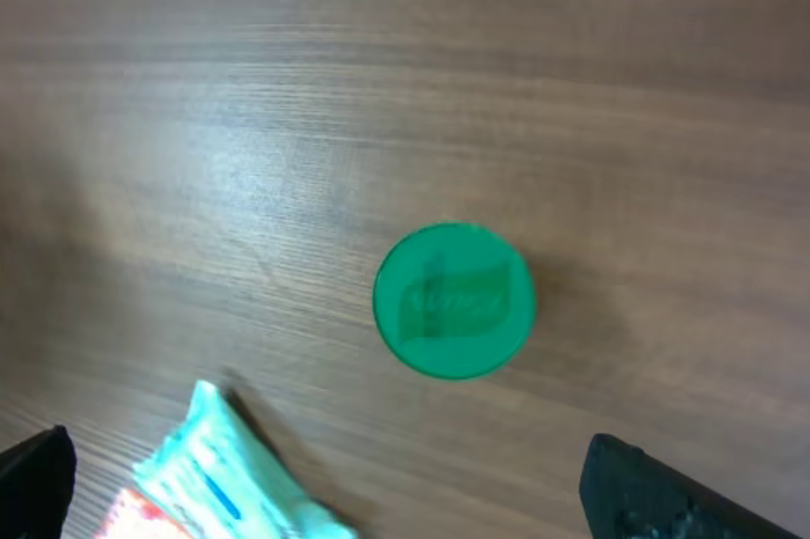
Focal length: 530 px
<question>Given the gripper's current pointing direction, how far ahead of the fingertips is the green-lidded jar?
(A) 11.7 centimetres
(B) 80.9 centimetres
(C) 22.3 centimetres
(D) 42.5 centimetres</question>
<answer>A</answer>
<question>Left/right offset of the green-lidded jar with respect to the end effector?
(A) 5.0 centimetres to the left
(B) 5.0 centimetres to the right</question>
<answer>B</answer>
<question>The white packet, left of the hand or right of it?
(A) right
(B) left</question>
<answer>B</answer>
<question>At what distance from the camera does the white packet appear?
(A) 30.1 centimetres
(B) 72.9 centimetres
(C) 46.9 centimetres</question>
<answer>A</answer>
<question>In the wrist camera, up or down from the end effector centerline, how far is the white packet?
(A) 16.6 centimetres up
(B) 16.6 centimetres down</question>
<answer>B</answer>
